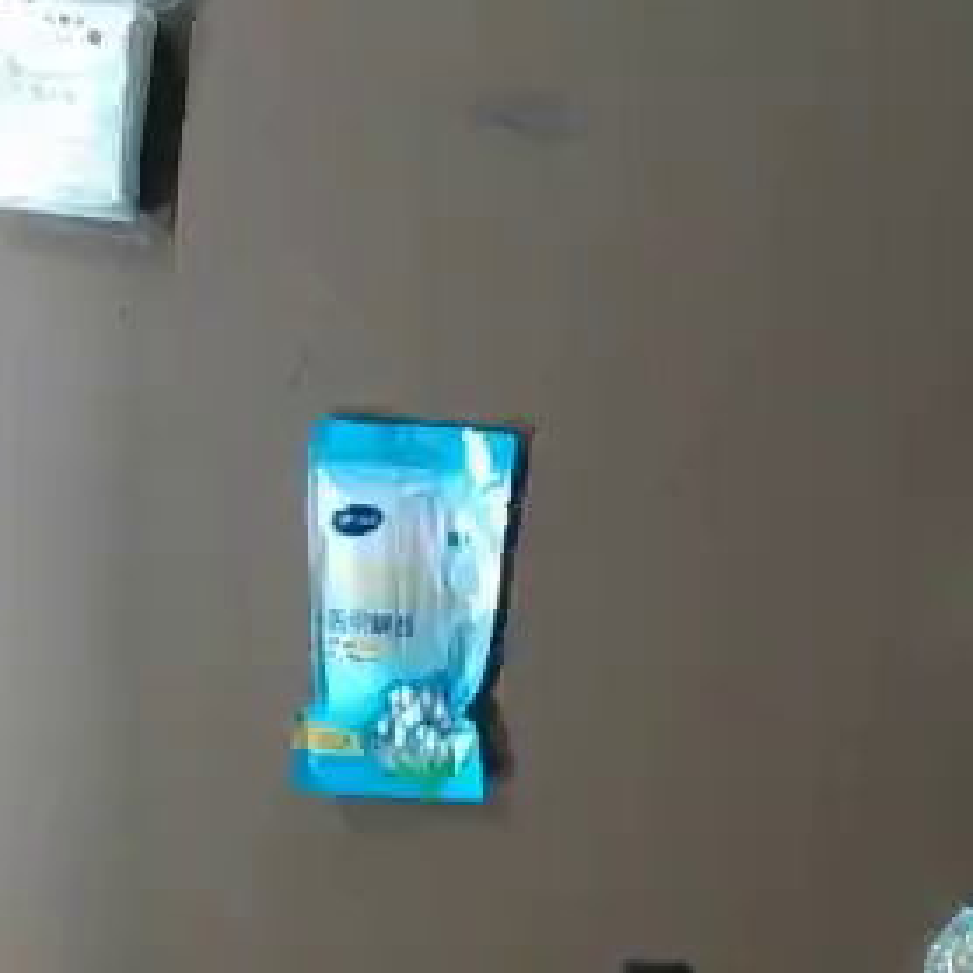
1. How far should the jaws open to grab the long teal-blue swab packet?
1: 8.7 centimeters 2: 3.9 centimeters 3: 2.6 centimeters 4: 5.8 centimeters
1: 8.7 centimeters
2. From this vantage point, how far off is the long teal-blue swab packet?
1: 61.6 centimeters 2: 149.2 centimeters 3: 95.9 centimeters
1: 61.6 centimeters
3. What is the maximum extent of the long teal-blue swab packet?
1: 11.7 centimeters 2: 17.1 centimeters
2: 17.1 centimeters
